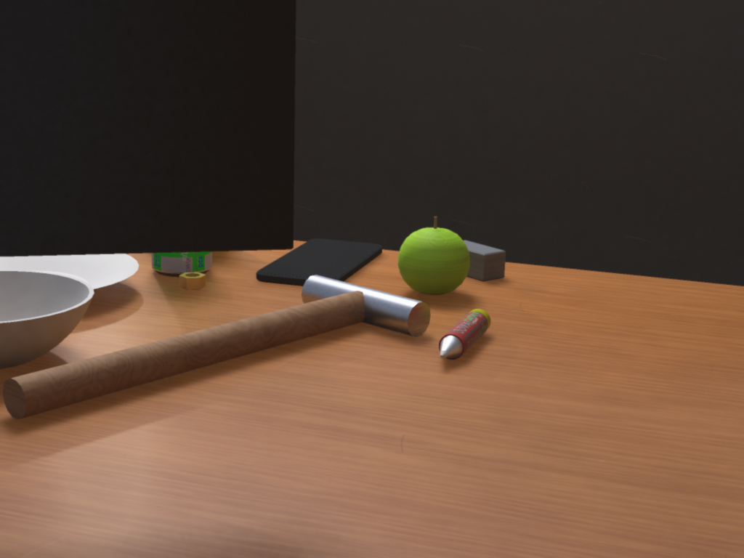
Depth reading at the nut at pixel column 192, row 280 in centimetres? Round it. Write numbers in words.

one hundred two centimetres

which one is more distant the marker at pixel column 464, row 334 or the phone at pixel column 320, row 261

the phone

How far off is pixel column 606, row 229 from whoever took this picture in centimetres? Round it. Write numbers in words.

one hundred forty centimetres

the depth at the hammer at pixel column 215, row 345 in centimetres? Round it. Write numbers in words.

eighty-one centimetres

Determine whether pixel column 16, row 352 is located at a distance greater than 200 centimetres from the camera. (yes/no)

no

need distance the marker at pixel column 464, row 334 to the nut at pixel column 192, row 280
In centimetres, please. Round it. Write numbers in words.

twenty-seven centimetres

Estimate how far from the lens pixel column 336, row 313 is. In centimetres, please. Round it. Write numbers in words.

ninety centimetres

